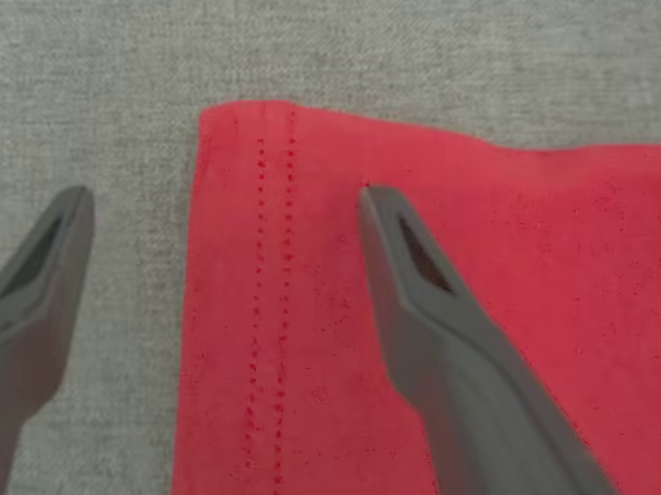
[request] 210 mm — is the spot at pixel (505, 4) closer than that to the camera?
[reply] yes
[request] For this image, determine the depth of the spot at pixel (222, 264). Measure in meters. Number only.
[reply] 0.113
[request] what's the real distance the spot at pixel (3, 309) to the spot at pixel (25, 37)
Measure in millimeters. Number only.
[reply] 65
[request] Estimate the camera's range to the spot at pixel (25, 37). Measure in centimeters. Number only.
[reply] 11.4
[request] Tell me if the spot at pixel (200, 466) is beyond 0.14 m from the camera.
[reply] no
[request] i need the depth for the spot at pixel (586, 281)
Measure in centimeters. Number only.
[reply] 12.4
